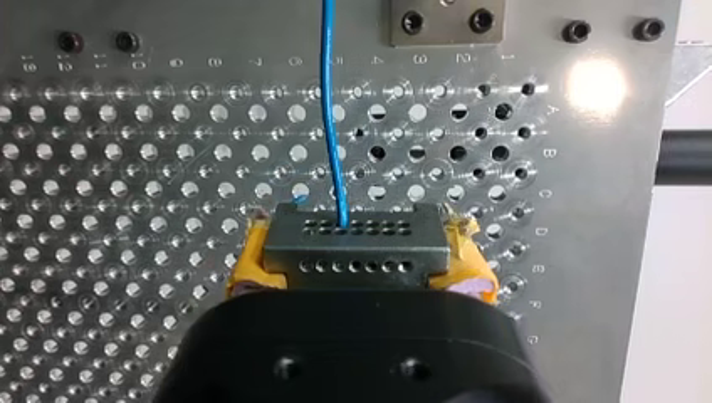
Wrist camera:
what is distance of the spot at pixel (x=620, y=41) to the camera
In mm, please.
The spot at pixel (x=620, y=41) sits about 226 mm away.
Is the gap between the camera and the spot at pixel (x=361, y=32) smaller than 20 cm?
No.
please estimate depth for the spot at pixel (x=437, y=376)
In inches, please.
Around 2.8 in.
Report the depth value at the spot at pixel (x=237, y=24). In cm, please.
Somewhere near 24.4 cm.
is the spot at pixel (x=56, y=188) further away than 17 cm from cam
Yes.
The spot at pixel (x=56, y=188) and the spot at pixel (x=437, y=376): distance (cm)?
Close to 27.7 cm.
